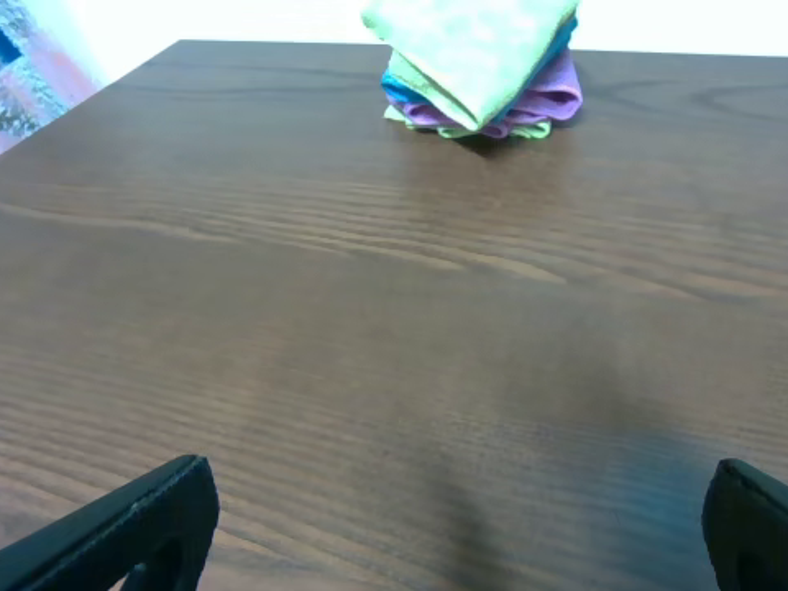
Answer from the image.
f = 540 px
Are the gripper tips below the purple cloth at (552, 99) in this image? yes
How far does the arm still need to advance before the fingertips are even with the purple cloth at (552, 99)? 37.6 cm
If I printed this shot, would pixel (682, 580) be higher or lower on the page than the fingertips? lower
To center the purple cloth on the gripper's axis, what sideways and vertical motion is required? 7.6 cm to the right and 2.7 cm up
